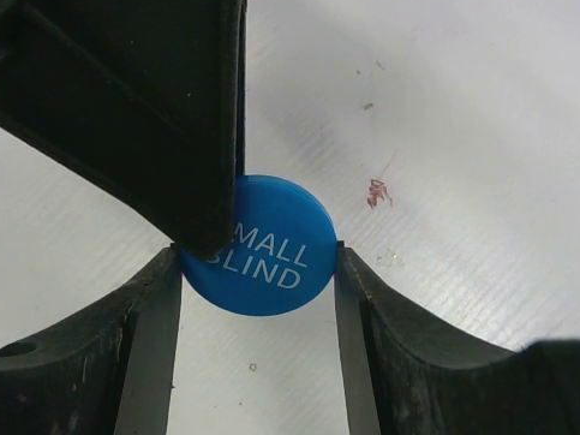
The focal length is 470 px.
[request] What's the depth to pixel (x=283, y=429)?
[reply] 25.9 centimeters.
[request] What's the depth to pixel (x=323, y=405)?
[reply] 25.8 centimeters.
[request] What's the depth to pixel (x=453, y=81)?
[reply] 26.3 centimeters.
